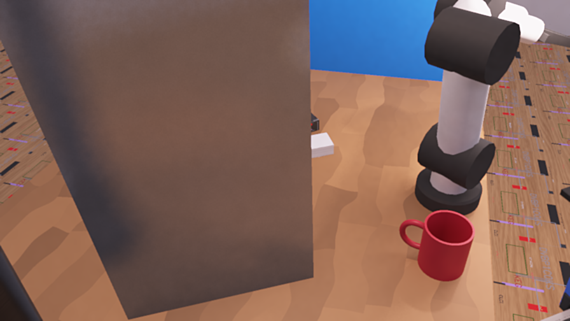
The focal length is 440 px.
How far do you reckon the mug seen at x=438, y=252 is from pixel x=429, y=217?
approx. 5.6 centimeters

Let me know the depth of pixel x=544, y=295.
approx. 137.1 centimeters

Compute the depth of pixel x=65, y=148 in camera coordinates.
approx. 47.4 centimeters

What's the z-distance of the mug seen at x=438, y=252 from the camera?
approx. 65.5 centimeters

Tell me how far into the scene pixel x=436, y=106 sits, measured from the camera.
approx. 109.4 centimeters

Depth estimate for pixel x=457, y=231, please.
approx. 70.0 centimeters

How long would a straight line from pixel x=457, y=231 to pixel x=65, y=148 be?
approx. 56.9 centimeters

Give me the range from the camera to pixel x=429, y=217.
approx. 68.2 centimeters

